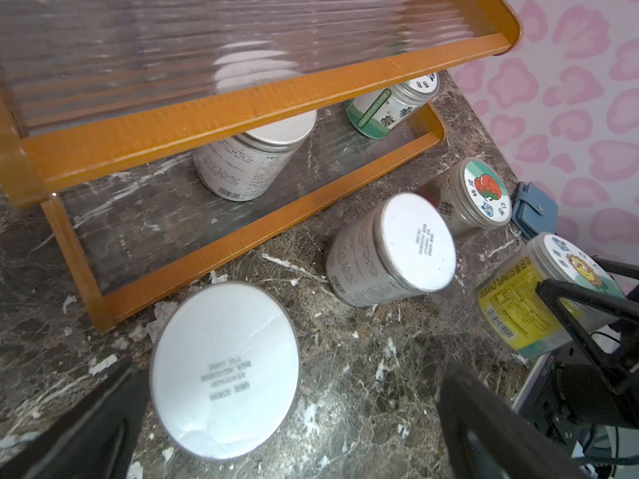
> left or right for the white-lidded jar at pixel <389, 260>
Right.
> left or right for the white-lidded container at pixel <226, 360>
Left.
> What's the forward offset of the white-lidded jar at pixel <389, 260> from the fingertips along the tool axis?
0.142 meters.
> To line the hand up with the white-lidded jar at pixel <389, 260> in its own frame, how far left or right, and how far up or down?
Right 0.081 meters, down 0.062 meters.
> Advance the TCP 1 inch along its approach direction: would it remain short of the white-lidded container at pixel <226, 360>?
Yes.
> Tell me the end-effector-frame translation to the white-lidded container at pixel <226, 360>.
Left 0.036 meters, down 0.061 meters, forward 0.053 meters.
